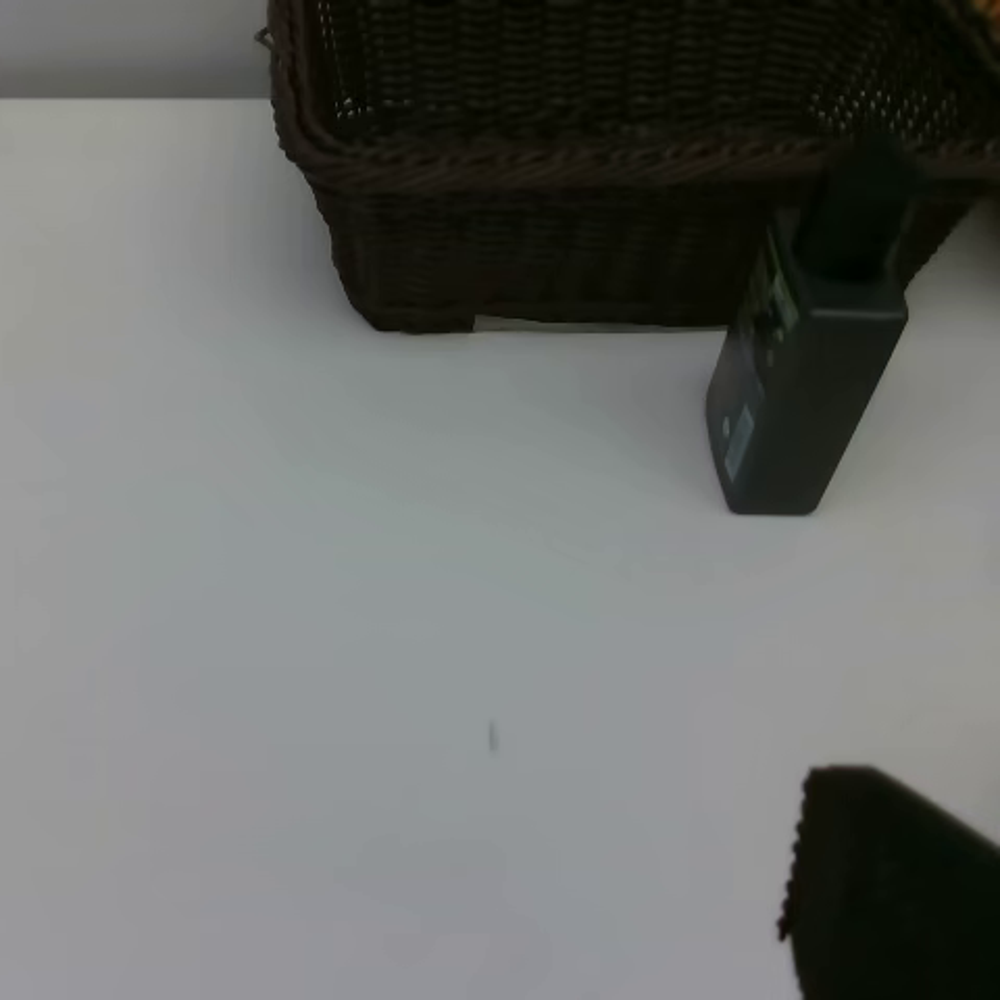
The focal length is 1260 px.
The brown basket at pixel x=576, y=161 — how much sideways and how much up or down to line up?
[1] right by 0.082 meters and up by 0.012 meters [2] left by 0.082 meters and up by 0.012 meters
[1] right by 0.082 meters and up by 0.012 meters
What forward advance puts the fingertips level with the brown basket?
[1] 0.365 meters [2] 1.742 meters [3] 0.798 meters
[1] 0.365 meters
